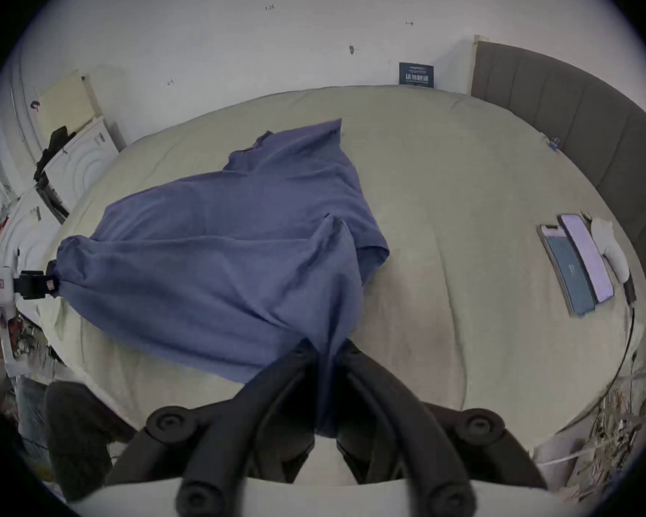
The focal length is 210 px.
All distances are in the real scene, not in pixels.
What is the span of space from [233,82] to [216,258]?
108.1 cm

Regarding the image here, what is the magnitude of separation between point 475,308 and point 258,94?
1165 millimetres

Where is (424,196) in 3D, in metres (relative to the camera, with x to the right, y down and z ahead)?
(0.129, -0.078, 0.241)

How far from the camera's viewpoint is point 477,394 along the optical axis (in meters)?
0.118

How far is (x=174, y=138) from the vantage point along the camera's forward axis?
1.963 ft

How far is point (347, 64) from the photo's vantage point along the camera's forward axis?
2.237 feet

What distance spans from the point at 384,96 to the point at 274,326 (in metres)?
0.727

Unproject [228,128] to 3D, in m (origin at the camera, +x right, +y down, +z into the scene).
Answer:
(-0.278, -0.372, 0.496)

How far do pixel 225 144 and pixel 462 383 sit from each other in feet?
1.909

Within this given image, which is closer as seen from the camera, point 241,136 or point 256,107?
point 241,136

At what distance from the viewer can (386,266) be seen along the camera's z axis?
0.642 ft

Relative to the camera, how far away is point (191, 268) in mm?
189

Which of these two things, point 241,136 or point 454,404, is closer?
point 454,404

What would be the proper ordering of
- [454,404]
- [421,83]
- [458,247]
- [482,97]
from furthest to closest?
[421,83], [482,97], [458,247], [454,404]

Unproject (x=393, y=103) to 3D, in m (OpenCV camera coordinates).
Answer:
(0.204, -0.448, 0.478)

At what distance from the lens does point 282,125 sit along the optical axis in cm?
43.5

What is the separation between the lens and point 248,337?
0.160 meters

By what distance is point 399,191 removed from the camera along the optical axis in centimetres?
25.1

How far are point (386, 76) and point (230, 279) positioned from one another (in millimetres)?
1086

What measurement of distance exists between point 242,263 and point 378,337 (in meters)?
0.137

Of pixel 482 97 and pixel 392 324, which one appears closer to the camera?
pixel 392 324

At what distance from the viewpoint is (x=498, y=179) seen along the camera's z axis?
9.55 inches

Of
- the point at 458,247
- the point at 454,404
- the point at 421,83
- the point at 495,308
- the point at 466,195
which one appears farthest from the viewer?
the point at 421,83
